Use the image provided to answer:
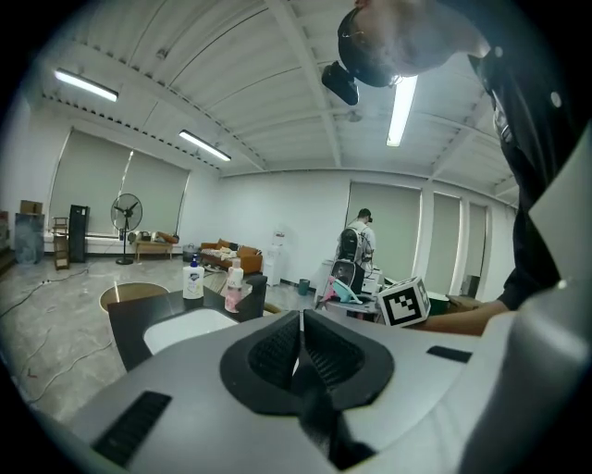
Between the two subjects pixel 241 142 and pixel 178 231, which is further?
pixel 178 231

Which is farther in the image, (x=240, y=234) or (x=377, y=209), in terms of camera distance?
(x=240, y=234)

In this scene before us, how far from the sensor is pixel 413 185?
2.248 meters

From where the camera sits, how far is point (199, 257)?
9.776 feet

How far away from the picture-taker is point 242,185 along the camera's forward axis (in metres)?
3.659

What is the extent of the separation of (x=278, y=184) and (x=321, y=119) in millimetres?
1833

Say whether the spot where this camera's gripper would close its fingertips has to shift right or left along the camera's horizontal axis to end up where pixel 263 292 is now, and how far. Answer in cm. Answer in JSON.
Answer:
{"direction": "left", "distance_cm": 13.2}

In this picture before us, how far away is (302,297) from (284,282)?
68.7 cm

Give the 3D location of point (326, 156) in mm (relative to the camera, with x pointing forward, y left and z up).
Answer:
(2622, -615, 1672)

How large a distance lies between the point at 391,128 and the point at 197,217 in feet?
15.541

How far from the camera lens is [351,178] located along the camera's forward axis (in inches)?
105.92

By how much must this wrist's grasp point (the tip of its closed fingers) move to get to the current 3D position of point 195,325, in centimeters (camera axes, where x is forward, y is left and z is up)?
(24.7, 34.4, -23.8)

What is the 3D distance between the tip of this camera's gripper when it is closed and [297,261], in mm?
2912

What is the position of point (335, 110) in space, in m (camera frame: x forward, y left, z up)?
(1.299, -0.455, 1.522)

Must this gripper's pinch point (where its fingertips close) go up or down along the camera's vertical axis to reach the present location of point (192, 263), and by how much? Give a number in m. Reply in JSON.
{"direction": "down", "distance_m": 0.057}

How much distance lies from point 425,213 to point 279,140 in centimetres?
315.7

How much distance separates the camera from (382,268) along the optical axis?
2.467 m

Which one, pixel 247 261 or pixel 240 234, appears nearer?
pixel 247 261

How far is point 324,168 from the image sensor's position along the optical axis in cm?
270.9

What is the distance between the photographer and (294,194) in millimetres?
3096

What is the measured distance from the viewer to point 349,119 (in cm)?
122.8

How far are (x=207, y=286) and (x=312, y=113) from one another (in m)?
3.146

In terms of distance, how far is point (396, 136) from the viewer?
50.00 inches

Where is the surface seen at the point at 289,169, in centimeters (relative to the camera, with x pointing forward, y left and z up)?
(301.5, 18.8, 155.7)

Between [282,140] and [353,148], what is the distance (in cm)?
131.4
